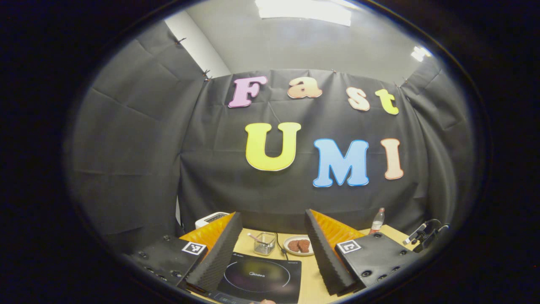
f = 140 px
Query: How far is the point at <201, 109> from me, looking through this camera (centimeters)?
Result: It's roughly 100.1 cm from the lens.
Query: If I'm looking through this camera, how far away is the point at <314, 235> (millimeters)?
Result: The point at <314, 235> sits about 96 mm away.
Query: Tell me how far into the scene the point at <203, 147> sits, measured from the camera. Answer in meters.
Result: I'd say 0.883 m.
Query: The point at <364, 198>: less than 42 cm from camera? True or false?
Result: False
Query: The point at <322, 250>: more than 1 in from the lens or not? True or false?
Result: True
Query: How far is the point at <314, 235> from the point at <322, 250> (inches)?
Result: Somewhere around 1.2 in.
